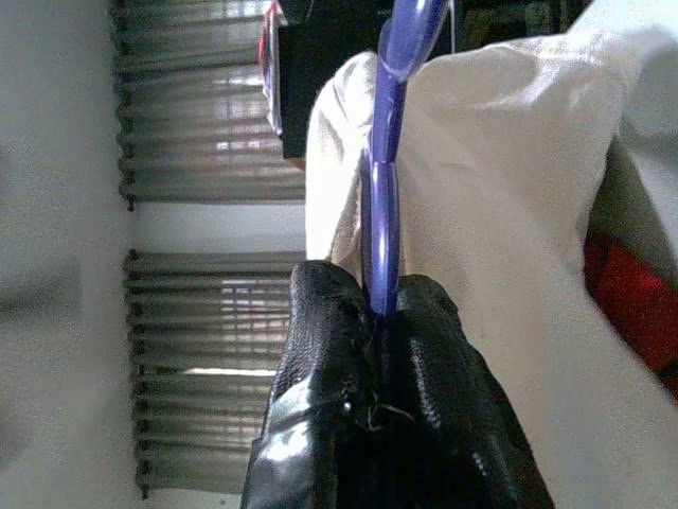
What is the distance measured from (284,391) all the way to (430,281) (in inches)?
1.66

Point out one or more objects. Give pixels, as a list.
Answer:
- purple plastic hanger (380, 159)

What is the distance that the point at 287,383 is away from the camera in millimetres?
62

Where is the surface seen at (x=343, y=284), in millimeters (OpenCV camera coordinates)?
(1, 7, 79)

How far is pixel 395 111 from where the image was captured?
0.08 m

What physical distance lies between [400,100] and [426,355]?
4.5cm

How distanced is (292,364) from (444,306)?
3.1 centimetres

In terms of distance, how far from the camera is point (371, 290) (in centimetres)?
8.3

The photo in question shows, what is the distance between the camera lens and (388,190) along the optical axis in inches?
3.38

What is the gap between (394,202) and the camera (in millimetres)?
86

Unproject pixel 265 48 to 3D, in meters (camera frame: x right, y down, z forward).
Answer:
(-0.157, -0.443, 0.947)

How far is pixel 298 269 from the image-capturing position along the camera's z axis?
0.286ft

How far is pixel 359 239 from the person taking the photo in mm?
100

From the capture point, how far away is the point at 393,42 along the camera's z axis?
2.75 inches
